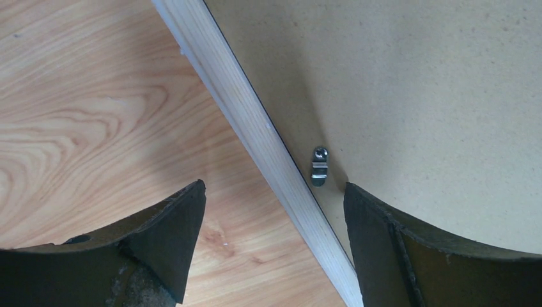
### If the right half of the photo were blacked out, could you still see the white strip?
Options: yes | no
yes

### Which direction, right or left, would you tug the white strip to get it nearer the middle of the image?
Options: right | left
right

